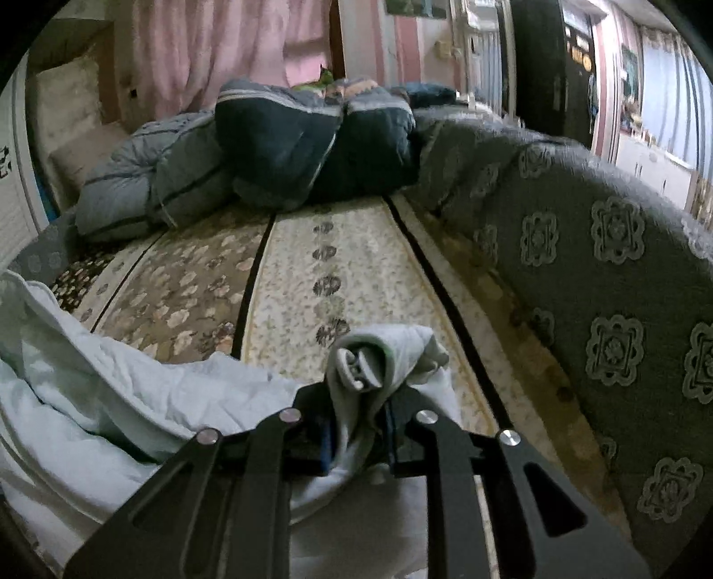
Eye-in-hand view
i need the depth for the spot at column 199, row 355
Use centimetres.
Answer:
33.8 cm
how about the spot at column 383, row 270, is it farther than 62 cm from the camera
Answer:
no
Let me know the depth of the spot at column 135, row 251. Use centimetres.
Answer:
65.4 cm
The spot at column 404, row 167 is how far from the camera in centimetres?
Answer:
65.2 cm
